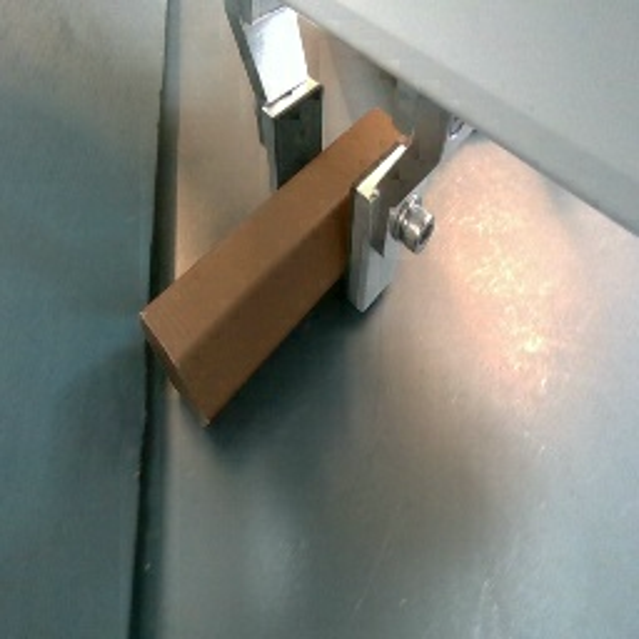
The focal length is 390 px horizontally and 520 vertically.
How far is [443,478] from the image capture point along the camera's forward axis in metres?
0.118

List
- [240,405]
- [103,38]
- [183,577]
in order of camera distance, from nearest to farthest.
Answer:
1. [183,577]
2. [240,405]
3. [103,38]

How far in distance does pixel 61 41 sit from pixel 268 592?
0.554 feet

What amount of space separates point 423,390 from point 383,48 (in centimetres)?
8.3

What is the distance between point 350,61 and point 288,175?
10.2cm

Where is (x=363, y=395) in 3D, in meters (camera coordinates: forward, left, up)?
(0.130, -0.017, -0.019)

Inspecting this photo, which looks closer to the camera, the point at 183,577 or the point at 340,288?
the point at 183,577

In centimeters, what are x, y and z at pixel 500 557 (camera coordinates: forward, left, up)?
(10.8, -5.3, -5.0)

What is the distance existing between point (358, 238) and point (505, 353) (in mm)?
61

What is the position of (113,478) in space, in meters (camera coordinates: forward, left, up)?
(0.102, 0.052, -0.031)

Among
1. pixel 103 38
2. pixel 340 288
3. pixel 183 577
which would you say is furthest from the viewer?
pixel 103 38

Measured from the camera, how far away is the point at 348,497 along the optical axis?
0.379ft

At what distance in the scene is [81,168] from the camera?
0.439 feet

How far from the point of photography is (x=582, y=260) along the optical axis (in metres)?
0.156

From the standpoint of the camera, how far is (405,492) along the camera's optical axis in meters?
0.116

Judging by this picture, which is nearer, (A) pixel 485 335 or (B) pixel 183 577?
(B) pixel 183 577

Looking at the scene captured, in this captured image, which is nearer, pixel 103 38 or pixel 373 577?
pixel 373 577

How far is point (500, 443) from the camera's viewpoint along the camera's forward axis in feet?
0.403

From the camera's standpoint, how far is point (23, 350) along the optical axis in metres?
0.098

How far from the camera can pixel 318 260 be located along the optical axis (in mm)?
131

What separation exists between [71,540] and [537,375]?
14.3cm

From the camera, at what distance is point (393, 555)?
10.9 centimetres

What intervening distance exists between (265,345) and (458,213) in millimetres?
96
